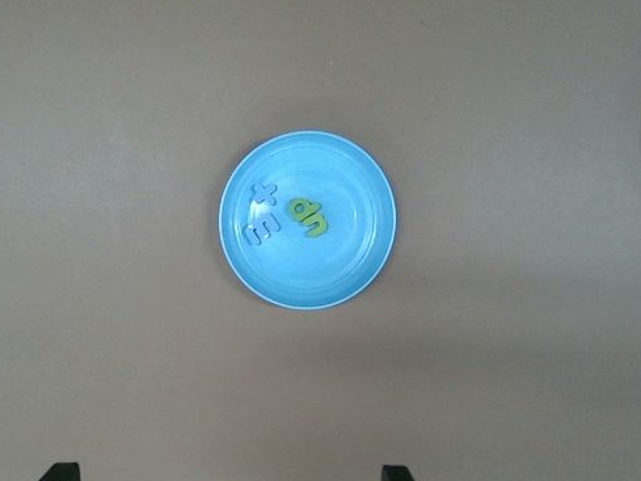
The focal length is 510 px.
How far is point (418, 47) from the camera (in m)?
0.568
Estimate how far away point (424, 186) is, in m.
0.593
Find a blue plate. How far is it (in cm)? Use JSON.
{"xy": [308, 216], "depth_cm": 58.9}
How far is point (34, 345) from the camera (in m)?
0.625
